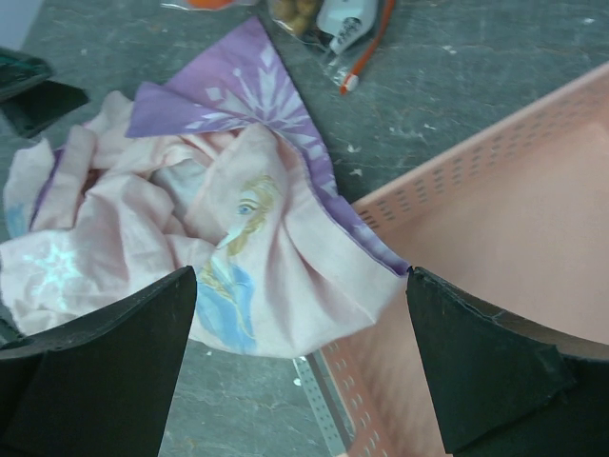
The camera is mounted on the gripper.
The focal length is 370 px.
**Question:** What's the forward offset of the basket near x=506, y=209 from the fingertips along the tool axis?
**Answer:** 12.2 centimeters in the pointing direction.

**Question:** Tell me the sideways offset of the basket near x=506, y=209 relative to the end effector.
**Answer:** I'd say 16.8 centimeters right.

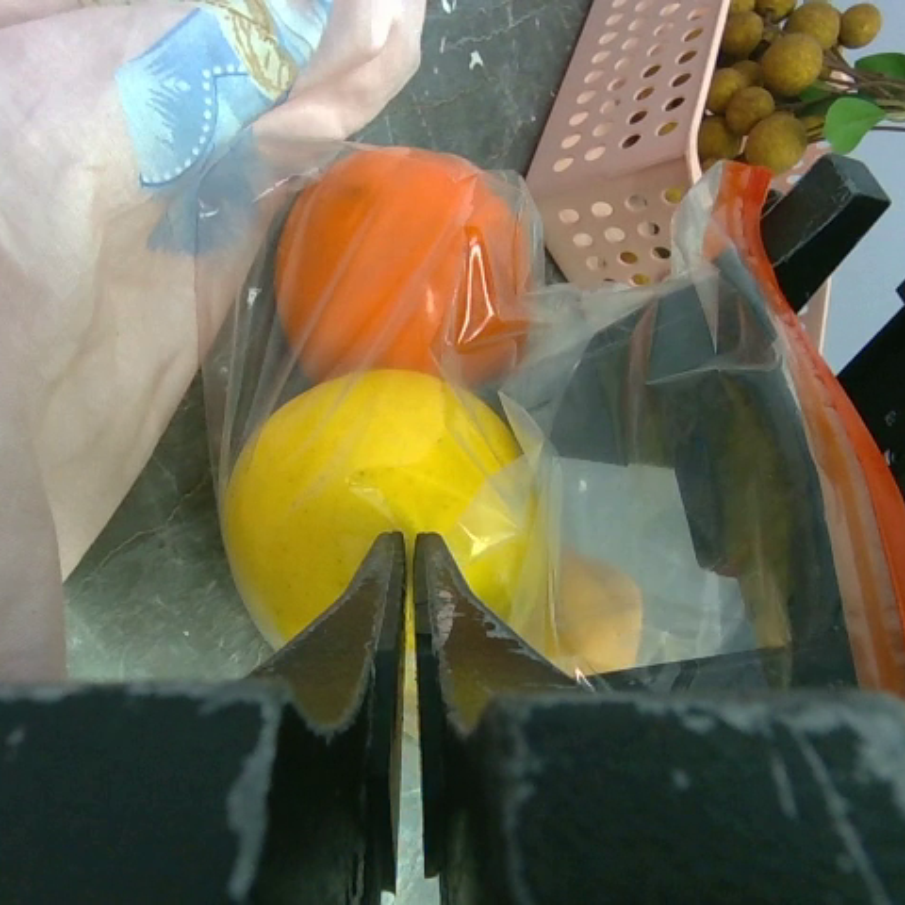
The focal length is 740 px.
**Question:** What's the forward offset of the yellow fruit near x=378, y=451 from the fingertips along the tool axis?
**Answer:** 2.3 centimeters in the pointing direction.

**Question:** Tell me the sideways offset of the orange fruit near x=402, y=255 relative to the end effector.
**Answer:** I'd say 0.2 centimeters left.

